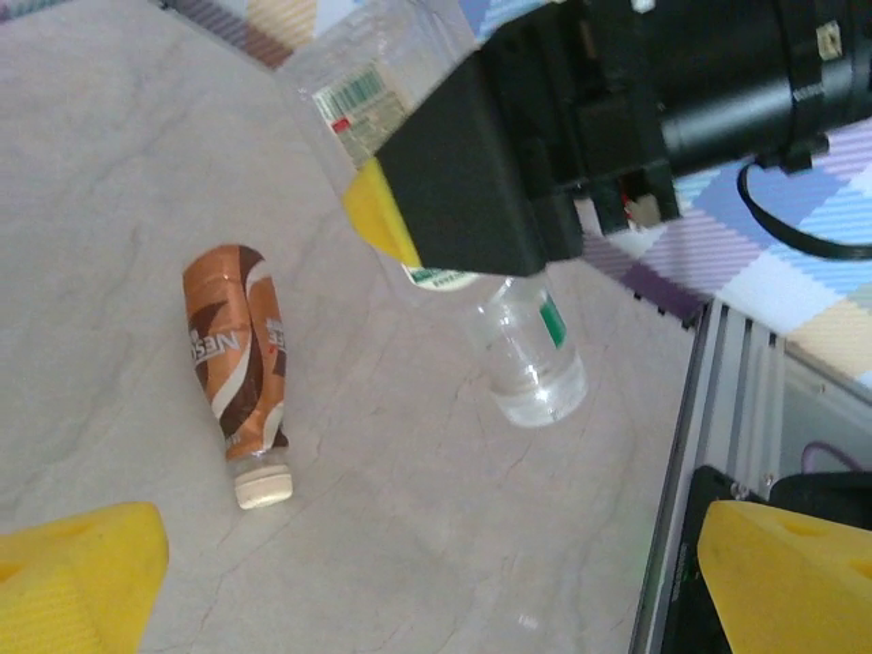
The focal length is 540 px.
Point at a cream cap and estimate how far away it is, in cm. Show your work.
Pixel: (263, 488)
Edge pixels: (235, 494), (291, 480)
Span in the image = √((291 - 235)² + (494 - 480)²) = 58 px
True span ≈ 3.2 cm
Distance from the camera = focal length × true span / span in the image = 540 × 3.2 / 58 = 29.8 cm
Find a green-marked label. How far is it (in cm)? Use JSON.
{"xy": [552, 322], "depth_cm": 21.4}
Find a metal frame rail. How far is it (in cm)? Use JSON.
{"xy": [710, 450], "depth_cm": 46.3}
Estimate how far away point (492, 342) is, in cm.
21.4
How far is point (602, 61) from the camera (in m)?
0.123
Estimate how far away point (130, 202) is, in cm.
41.9
